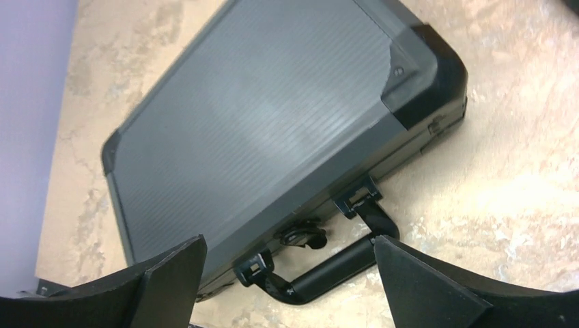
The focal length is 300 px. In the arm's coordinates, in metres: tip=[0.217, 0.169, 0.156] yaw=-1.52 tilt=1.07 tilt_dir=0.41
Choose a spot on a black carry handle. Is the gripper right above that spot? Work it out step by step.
Black carry handle: at (296, 293)
Where the gripper would land: (377, 238)
Error right in the picture ≈ -0.074 m
Error up in the picture ≈ -0.050 m
Picture right, in the arm's axes = (cos(yaw), sin(yaw)) = (cos(-1.52), sin(-1.52)) = (0.051, -0.999)
Picture up, in the arm's axes = (-sin(yaw), cos(yaw)) = (0.999, 0.051)
Move = error right × picture right + error up × picture up = -0.074 × (0.051, -0.999) + (-0.050) × (0.999, 0.051) = (-0.054, 0.071) m
New position = tip + move = (0.217, 0.169) + (-0.054, 0.071) = (0.163, 0.240) m
Length of the move = √((-0.054)² + 0.071²) = 0.089 m
Lined up (within 0.02 m)? 0.089 ≥ 0.02, so no
